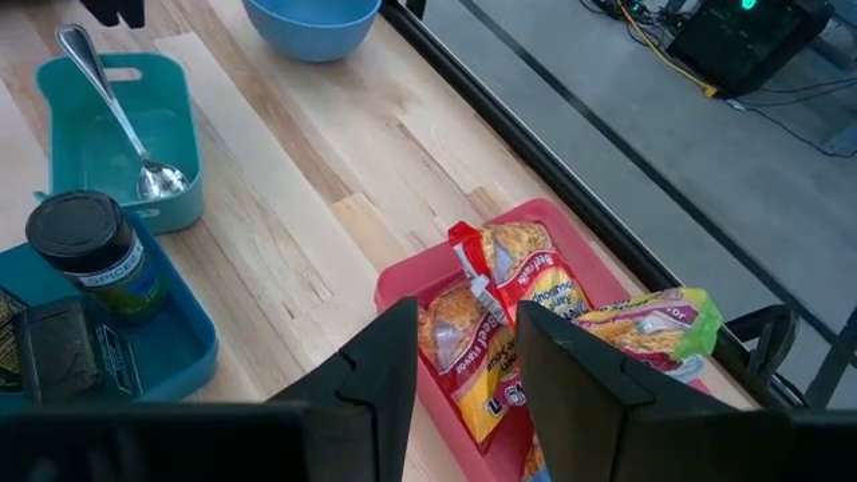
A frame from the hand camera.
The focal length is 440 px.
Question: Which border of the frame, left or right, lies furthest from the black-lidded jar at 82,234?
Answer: right

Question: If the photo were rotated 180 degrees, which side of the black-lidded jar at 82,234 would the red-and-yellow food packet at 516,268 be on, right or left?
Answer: left

